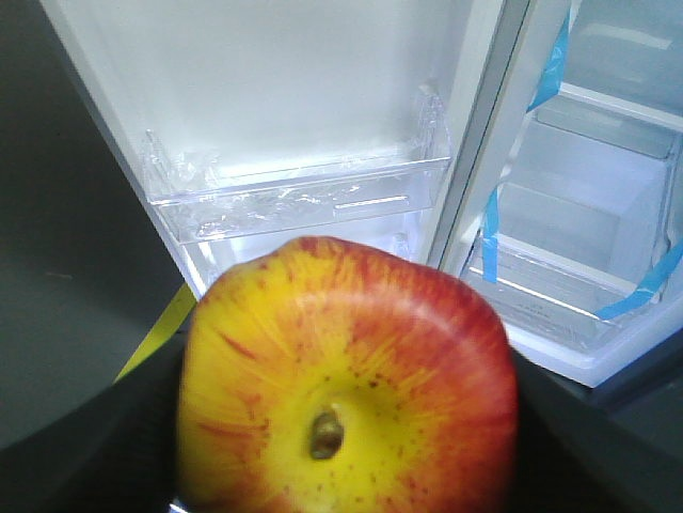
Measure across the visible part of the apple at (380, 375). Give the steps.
Physical size: about 6.0 cm
Edges: (183, 375), (513, 375)
Size in pixels = 513 - 183 = 330 px
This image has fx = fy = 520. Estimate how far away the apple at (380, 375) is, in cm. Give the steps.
Depth = focal length * physical size / size in pixels = 520 * 6.0 / 330 = 9.5 cm
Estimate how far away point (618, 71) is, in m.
1.042
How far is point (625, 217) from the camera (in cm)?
116.6
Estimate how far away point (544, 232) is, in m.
1.197
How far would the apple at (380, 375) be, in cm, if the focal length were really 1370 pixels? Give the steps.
Depth = focal length * physical size / size in pixels = 1370 * 6.0 / 330 = 24.9 cm
